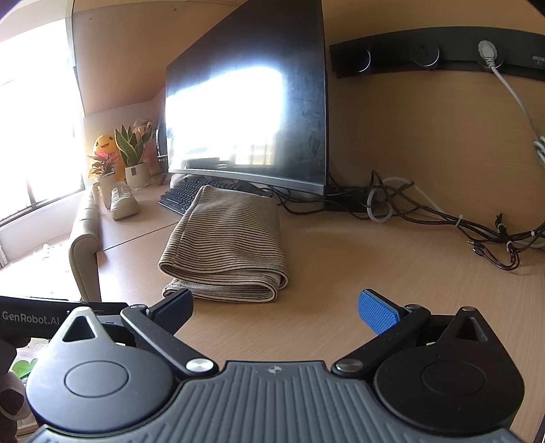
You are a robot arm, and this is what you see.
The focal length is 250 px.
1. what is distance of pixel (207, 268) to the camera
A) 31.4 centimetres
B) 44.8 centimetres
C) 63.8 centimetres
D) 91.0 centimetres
A
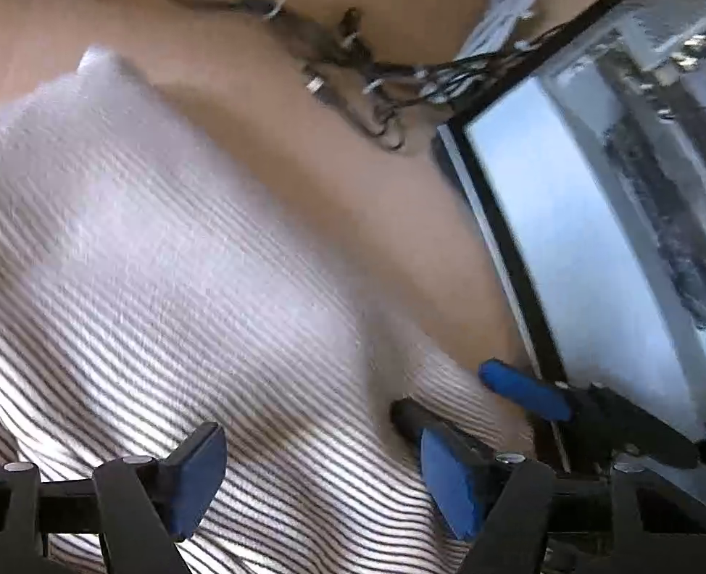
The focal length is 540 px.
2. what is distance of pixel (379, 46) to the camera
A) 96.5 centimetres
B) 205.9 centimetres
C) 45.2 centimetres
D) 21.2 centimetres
C
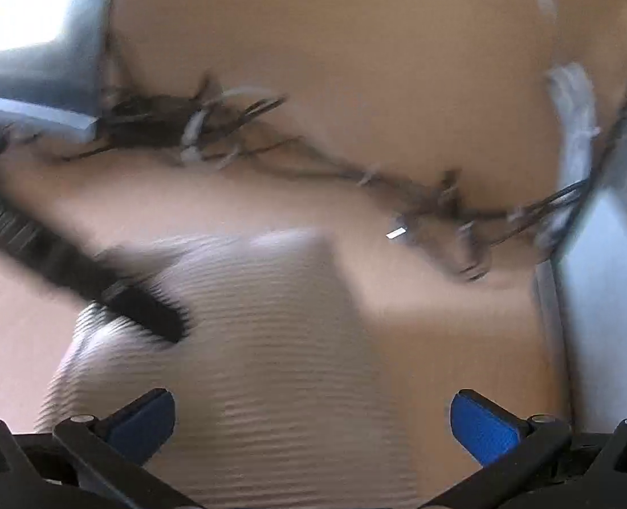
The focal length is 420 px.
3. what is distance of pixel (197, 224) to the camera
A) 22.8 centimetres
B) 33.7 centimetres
B
